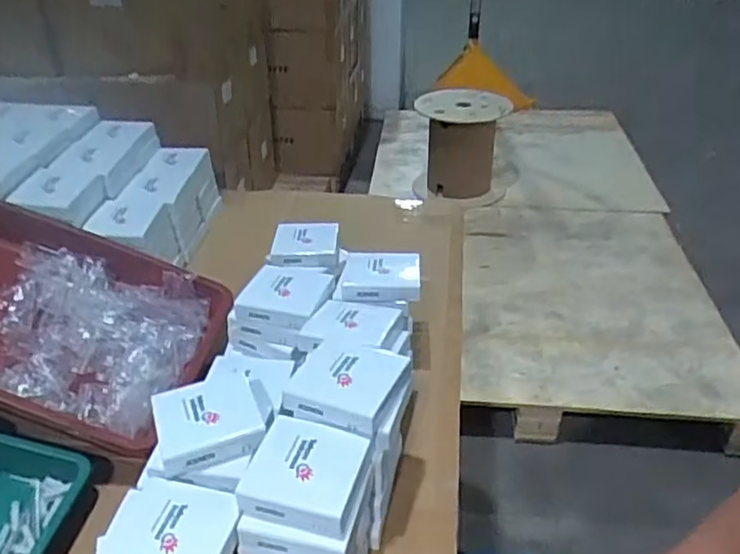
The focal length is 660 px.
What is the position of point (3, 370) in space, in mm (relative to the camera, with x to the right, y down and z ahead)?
(-363, 93, 646)

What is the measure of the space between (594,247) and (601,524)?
936 mm

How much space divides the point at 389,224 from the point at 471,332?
781 millimetres

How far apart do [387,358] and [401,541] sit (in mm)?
157

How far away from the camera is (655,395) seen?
1608 mm

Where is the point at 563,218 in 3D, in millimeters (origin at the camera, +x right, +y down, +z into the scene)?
(665, -203, 2276)

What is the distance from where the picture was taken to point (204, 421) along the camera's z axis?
0.55 m

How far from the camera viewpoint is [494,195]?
227.7 centimetres

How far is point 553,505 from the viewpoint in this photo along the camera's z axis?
148.1 centimetres

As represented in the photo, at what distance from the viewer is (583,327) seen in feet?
5.95

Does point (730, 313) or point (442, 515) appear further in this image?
point (730, 313)

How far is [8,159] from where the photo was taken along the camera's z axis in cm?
80.3

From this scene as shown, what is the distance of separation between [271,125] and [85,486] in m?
1.64

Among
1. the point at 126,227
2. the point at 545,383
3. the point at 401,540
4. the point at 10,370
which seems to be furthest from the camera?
the point at 545,383

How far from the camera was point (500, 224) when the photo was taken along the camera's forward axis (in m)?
2.17

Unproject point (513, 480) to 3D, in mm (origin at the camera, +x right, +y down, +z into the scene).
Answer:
(324, 462, 1503)

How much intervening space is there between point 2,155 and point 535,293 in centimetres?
149.4

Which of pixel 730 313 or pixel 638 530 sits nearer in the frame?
pixel 638 530

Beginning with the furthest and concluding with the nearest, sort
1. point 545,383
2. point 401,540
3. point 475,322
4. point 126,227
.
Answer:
point 475,322 → point 545,383 → point 126,227 → point 401,540

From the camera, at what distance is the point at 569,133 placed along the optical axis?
8.449 ft

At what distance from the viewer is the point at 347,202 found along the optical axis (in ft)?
3.47

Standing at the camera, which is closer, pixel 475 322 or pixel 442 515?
pixel 442 515

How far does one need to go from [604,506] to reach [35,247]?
1.29 m
